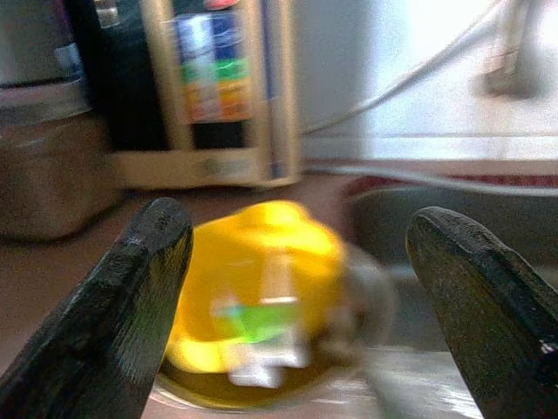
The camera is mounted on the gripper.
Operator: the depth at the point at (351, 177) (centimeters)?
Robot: 48.3 centimeters.
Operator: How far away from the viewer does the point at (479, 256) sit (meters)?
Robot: 0.073 meters.
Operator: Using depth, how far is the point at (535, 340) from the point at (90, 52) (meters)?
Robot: 0.435 meters.
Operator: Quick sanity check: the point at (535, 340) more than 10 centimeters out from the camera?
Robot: No.
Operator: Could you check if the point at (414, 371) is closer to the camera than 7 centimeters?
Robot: No.
